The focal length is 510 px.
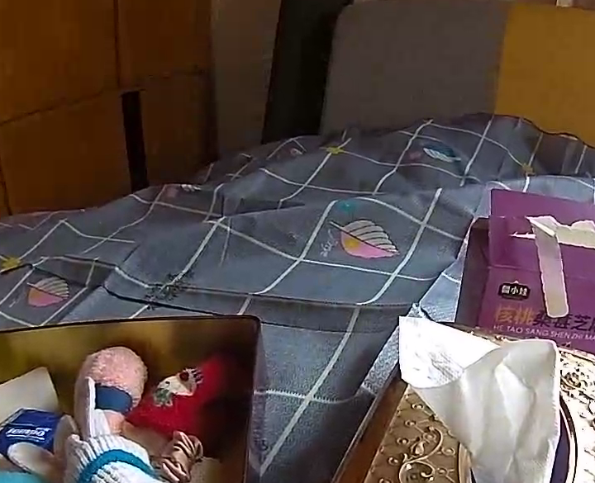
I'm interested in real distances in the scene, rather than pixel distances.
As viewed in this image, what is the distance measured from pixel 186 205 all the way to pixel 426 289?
39.2cm

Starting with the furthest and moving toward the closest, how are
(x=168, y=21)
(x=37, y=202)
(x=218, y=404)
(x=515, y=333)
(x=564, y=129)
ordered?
(x=168, y=21), (x=37, y=202), (x=564, y=129), (x=218, y=404), (x=515, y=333)

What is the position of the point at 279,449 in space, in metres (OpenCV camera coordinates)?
(-0.013, 0.128, 0.298)

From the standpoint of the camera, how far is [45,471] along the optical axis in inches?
9.09

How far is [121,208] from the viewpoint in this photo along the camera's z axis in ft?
2.435

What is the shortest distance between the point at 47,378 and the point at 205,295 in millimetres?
177

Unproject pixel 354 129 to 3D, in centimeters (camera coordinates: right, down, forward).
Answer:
(11.6, -24.3, 107.2)

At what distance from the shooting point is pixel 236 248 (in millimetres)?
558

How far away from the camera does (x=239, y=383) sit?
0.324m

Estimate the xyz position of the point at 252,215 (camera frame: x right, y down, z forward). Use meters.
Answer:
(-0.052, -0.031, 0.584)

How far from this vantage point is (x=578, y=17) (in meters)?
0.836

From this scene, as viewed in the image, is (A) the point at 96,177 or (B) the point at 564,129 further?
(A) the point at 96,177

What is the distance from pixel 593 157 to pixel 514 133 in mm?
155

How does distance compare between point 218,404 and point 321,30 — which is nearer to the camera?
point 218,404

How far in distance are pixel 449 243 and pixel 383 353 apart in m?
0.262

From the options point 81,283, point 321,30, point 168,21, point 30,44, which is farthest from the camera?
point 168,21

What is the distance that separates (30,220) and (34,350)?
513 millimetres

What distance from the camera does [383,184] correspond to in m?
0.704

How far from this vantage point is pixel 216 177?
91.1cm

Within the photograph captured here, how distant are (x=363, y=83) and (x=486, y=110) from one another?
0.888ft

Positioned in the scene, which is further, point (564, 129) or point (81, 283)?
point (564, 129)

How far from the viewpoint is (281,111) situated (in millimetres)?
1231

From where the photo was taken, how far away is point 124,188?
1.281 meters
